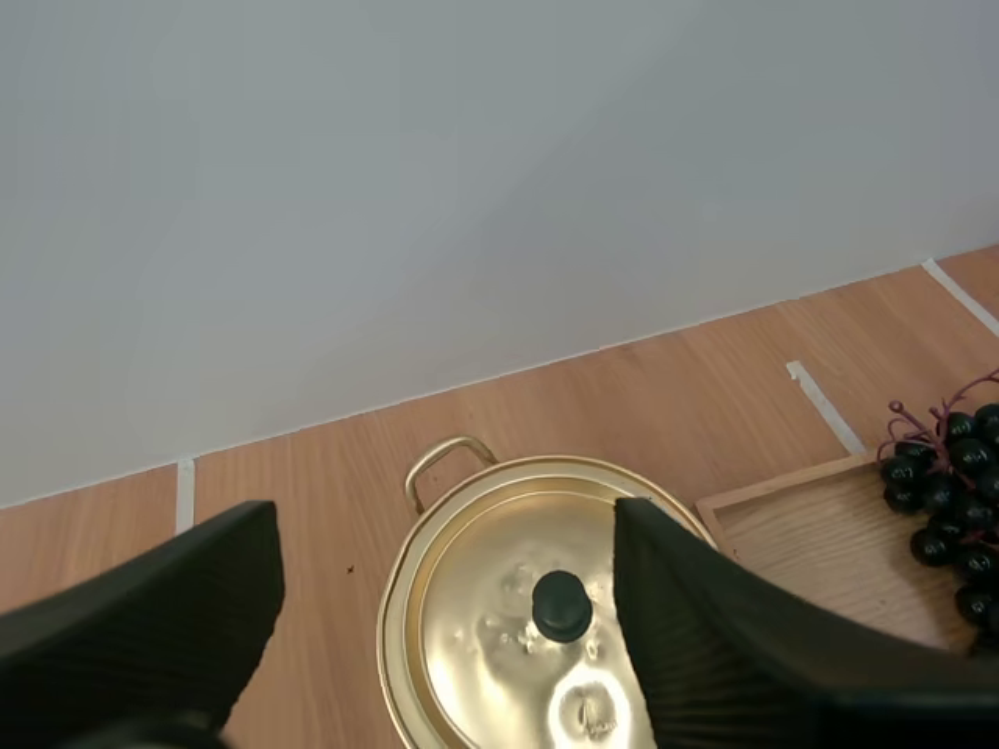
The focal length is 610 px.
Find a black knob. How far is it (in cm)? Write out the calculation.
Position in the image: (562, 603)
Endpoints: (532, 616), (588, 597)
Size in the image = √((588 - 532)² + (616 - 597)²) = 59 px
Actual size ≈ 2.6 cm
Distance = focal length · actual size / size in the image = 610 · 2.6 / 59 = 26.9 cm
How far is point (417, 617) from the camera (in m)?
0.29
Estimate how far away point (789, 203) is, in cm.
41.3
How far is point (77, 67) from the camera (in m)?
0.24
